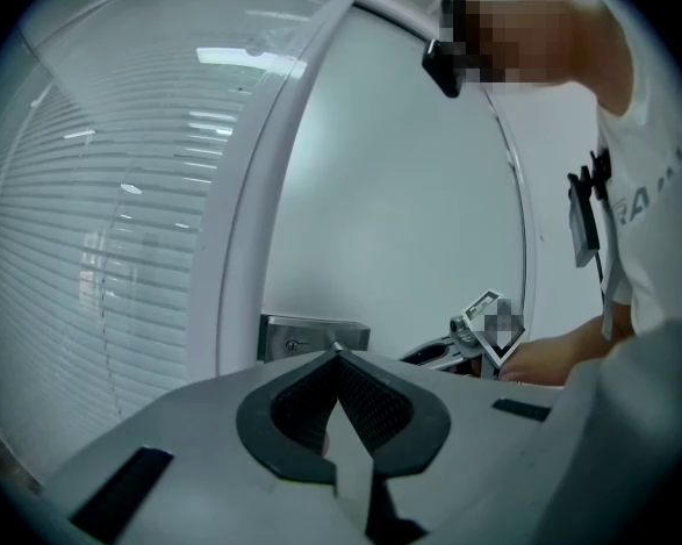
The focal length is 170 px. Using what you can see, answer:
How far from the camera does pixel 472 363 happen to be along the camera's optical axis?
0.617ft

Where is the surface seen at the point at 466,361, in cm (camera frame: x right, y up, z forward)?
(16.4, -11.7, 19.0)

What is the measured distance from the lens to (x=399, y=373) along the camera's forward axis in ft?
0.265

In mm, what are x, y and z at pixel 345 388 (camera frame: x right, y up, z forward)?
(3, -72, 98)

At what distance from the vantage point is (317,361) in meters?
0.097

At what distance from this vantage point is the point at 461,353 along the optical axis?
19.7 centimetres

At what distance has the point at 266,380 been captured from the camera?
0.076m

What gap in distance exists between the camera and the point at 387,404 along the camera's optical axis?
7.2 cm

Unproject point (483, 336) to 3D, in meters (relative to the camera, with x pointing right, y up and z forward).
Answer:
(0.180, -0.081, 0.182)

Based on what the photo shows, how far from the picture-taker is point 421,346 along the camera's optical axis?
27.9 cm

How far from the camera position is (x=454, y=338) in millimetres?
235

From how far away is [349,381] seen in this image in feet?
0.314
